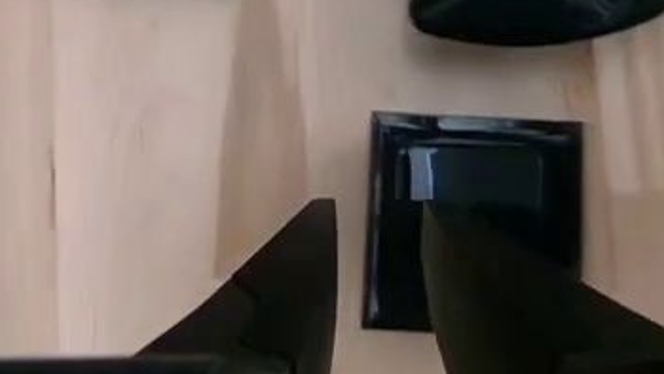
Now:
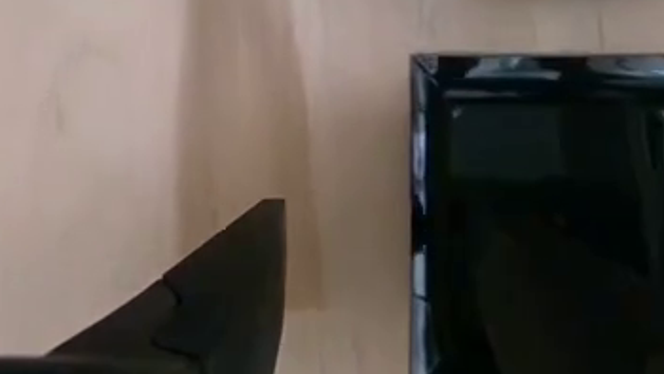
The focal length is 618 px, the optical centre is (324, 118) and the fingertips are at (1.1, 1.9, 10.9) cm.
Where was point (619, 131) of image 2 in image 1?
[509, 168]
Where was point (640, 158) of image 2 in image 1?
[525, 186]
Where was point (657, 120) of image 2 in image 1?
[536, 161]
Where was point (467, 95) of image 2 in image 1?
[406, 140]
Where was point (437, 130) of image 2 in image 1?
[386, 160]
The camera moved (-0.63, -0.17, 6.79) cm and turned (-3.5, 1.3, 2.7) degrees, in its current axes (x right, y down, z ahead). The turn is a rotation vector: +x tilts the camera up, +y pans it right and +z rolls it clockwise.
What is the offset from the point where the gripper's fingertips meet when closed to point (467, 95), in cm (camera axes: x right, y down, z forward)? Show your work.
In image 1: (406, 140)
Lens distortion: small
Corrected for the turn = (406, 140) rotated by (3.5, -1.3, -2.7) degrees = (392, 99)
Parallax in x = 392 - 467 = -75 px
Pixels from centre = 392 - 324 = 68 px
Depth = (focal length * move right - pixels from centre * move ahead) / parallax = (618 * (-0.63) - 68 * 6.79) / (-75) = (-389.34 - 461.72) / (-75) = -851.06 / (-75) = 11.3 cm
Right of the camera = (x - centre x) * depth / focal length = (467 - 324) * 11.3 / 618 = 2.6 cm
Down from the camera = (y - centre y) * depth / focal length = (95 - 118) * 11.3 / 618 = -0.4 cm
From the fingertips = (right, down, depth) - fingertips = (2.6, -0.4, 11.3) - (1.1, 1.9, 10.9) = (1.5, -2.3, 0.4) cm
Between the fingers? no
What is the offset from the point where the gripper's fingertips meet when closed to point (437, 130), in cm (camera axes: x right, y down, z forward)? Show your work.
In image 1: (386, 160)
Lens distortion: small
Corrected for the turn = (386, 160) rotated by (3.5, -1.3, -2.7) degrees = (373, 120)
Parallax in x = 373 - 437 = -64 px
Pixels from centre = 373 - 324 = 49 px
Depth = (focal length * move right - pixels from centre * move ahead) / parallax = (618 * (-0.63) - 49 * 6.79) / (-64) = (-389.34 - 332.71) / (-64) = -722.05 / (-64) = 11.3 cm
Right of the camera = (x - centre x) * depth / focal length = (437 - 324) * 11.3 / 618 = 2.1 cm
Down from the camera = (y - centre y) * depth / focal length = (130 - 118) * 11.3 / 618 = 0.2 cm
From the fingertips = (right, down, depth) - fingertips = (2.1, 0.2, 11.3) - (1.1, 1.9, 10.9) = (1.0, -1.7, 0.4) cm
Between the fingers? maybe
